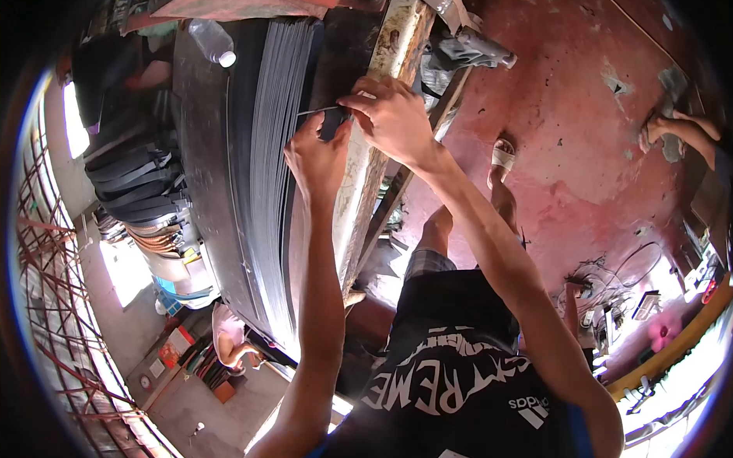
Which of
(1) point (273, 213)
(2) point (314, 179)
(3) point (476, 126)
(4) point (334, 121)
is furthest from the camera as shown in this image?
(3) point (476, 126)

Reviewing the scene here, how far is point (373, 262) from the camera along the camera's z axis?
159.0 cm

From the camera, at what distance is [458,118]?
3.091ft

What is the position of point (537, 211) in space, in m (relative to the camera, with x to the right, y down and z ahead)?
(0.862, -0.088, 0.985)

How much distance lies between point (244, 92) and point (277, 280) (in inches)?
20.01

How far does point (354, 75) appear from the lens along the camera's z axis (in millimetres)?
283

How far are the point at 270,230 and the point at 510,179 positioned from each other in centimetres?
104.1

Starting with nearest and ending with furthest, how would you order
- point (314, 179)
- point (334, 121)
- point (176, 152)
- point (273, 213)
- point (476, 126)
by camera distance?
point (314, 179)
point (334, 121)
point (273, 213)
point (176, 152)
point (476, 126)

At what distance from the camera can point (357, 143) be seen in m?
0.345

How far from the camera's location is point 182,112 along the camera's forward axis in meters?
0.519

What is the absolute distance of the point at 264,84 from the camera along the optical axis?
0.319 metres

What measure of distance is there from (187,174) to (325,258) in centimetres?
73.6

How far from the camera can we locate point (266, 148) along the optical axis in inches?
15.50

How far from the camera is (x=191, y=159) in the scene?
613mm

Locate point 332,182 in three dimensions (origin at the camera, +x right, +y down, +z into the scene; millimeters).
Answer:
(-41, -55, 279)

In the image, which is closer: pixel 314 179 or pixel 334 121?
pixel 314 179

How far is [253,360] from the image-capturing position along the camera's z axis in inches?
83.46

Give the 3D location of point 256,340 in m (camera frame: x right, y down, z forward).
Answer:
(-1.134, 1.122, 2.052)

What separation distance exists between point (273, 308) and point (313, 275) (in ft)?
2.095

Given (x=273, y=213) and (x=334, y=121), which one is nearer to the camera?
(x=334, y=121)

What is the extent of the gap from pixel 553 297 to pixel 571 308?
0.880 ft

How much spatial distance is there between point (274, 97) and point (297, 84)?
2.25 inches
